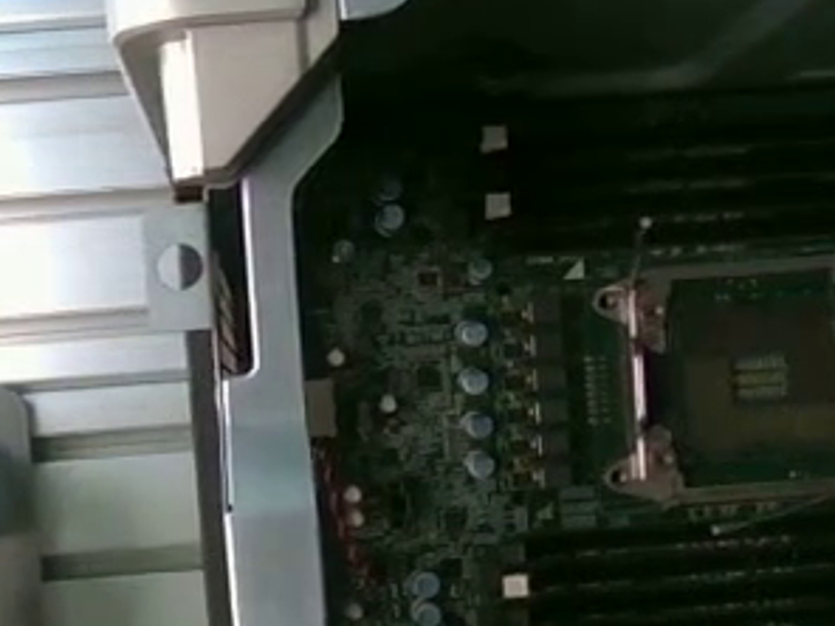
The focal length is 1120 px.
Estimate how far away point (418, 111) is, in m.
0.34
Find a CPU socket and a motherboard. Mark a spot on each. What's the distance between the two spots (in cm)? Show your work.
CPU socket: pixel (751, 359), depth ≈ 35.1 cm
Motherboard: pixel (751, 438), depth ≈ 35.2 cm
Gap across the image ≈ 2.5 cm
Depth gap = 35.2 - 35.1 = 0.1 cm
Total distance = sqrt(gap across the image^2 + depth gap^2) = sqrt(2.5^2 + 0.1^2) = 2.5 cm
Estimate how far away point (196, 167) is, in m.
0.21
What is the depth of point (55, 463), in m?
0.37
